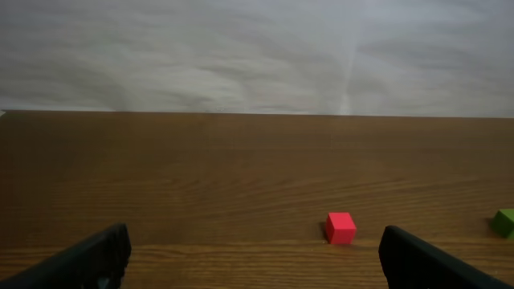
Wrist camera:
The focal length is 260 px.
**Told to pick the object farther right in the photo, which should the robot choose: the red cube located at x=341, y=229 or the green cube located at x=499, y=225?**
the green cube

**To open up the sideways distance to the green cube located at x=499, y=225, should the arm shift left or right as seen by the wrist camera?**
left

